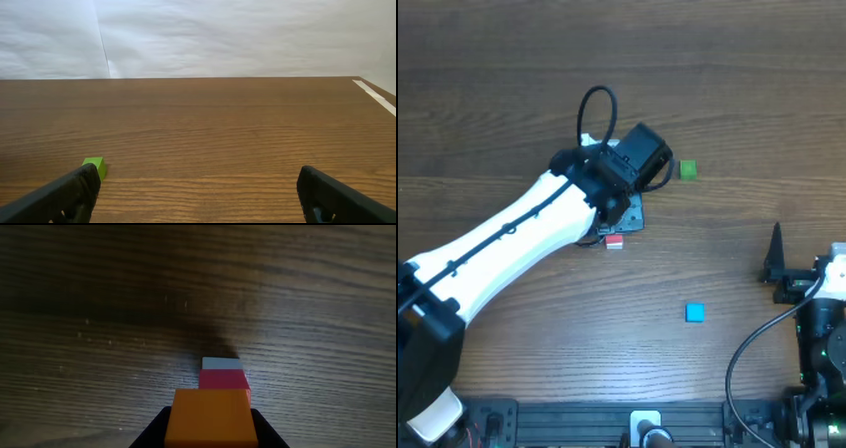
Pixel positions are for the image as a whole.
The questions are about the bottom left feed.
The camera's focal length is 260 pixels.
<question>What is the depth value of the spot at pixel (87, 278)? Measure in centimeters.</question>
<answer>16.6 cm.</answer>
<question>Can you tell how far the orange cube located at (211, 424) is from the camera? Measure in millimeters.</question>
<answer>75 mm.</answer>
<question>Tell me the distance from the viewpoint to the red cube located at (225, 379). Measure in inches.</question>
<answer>5.4 in.</answer>
